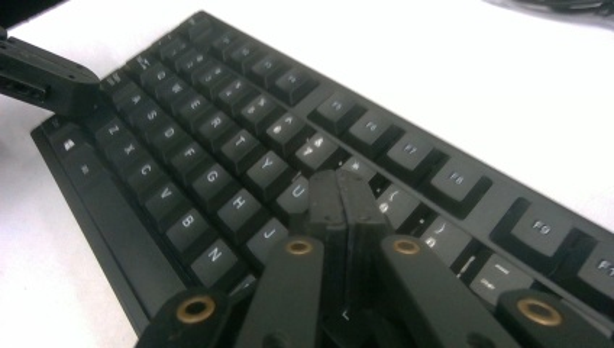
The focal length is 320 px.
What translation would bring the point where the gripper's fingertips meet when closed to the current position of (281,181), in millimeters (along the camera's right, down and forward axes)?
(-19, -3, 12)

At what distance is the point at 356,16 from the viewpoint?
8.17 inches

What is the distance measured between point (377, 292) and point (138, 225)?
0.101 m

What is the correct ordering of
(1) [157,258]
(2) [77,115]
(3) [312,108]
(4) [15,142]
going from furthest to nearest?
(4) [15,142], (2) [77,115], (3) [312,108], (1) [157,258]

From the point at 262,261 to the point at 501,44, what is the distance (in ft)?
0.561

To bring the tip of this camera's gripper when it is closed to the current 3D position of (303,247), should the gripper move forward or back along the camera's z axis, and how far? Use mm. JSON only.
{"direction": "back", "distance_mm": 44}

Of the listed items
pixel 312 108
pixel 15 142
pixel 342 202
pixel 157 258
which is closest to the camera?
pixel 342 202

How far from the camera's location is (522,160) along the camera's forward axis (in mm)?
133

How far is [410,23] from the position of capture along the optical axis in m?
0.194

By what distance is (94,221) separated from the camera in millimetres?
134

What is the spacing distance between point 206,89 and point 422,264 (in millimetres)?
138

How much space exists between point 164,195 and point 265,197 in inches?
1.74

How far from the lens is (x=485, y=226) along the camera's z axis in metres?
0.102

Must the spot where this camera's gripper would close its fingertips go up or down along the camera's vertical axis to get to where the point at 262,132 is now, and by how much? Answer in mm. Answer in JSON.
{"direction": "up", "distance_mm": 25}

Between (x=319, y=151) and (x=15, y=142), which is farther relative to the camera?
(x=15, y=142)

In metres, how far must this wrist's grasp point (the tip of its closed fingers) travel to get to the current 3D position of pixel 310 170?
0.016

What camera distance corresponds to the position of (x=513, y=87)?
154 millimetres

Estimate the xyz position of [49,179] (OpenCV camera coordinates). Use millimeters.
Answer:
(-144, 3, 176)

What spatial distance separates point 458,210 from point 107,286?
14.5 centimetres

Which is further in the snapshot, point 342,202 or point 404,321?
point 342,202

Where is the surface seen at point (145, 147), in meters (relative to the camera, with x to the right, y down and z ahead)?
(-0.079, -0.013, 0.154)

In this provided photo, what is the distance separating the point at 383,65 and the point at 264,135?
0.282ft

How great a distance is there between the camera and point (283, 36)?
0.687 ft

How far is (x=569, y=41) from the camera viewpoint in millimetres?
164

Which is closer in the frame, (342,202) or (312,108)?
(342,202)

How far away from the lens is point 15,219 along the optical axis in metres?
0.165

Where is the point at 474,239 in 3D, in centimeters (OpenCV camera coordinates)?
(5.3, 2.1, 9.9)
